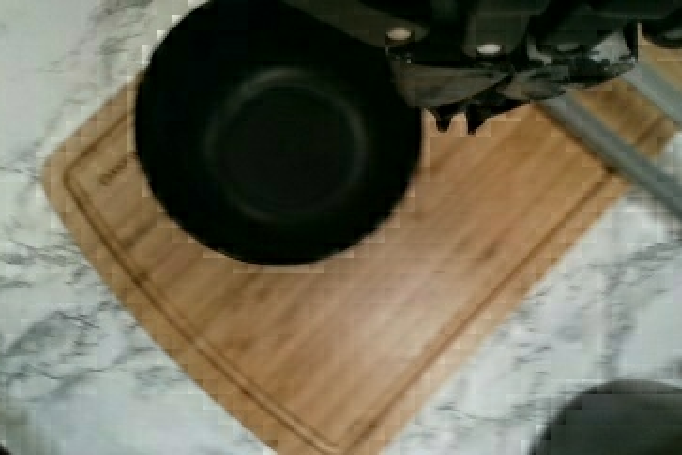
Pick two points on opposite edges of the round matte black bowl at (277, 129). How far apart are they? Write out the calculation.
Actual span: about 16.4 cm
Opposite edges: (145, 77), (400, 198)
Span in the image = sqrt((400 - 145)^2 + (198 - 77)^2) = 282 px
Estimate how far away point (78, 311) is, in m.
0.406
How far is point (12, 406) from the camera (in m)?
0.397
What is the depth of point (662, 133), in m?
0.413
